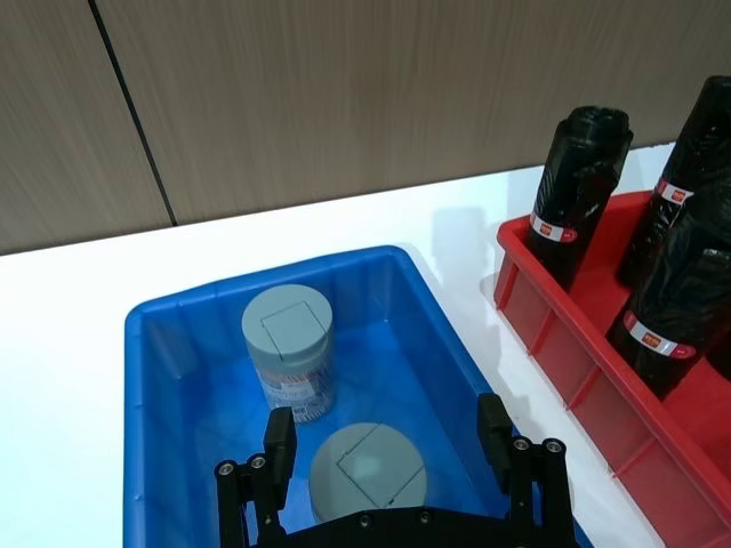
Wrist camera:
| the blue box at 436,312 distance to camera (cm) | 27.0 |
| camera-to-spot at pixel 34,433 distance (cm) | 28.7 |
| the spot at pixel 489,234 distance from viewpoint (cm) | 43.7 |
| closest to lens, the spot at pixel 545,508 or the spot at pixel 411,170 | spot at pixel 545,508 |
